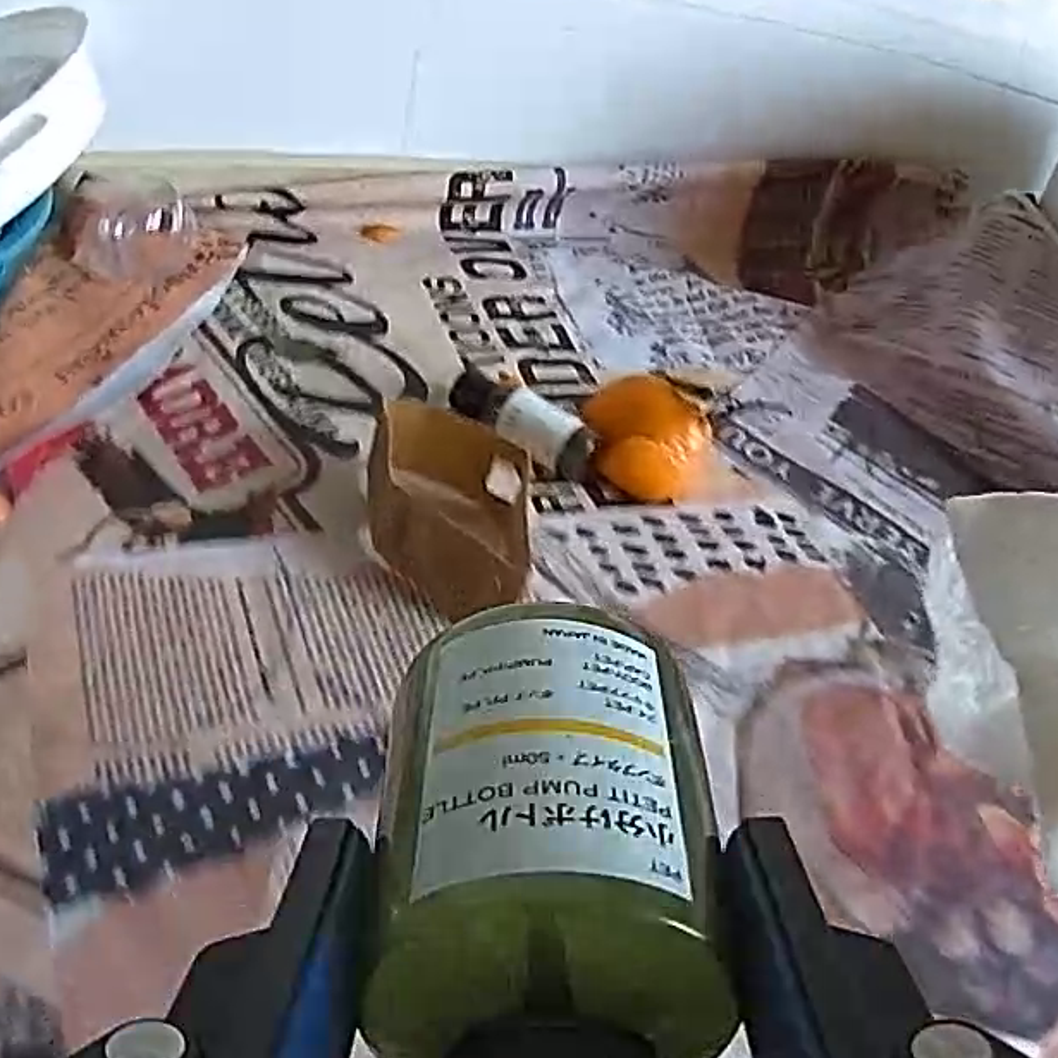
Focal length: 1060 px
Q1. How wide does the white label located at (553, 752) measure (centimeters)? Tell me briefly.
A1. Roughly 2.7 cm.

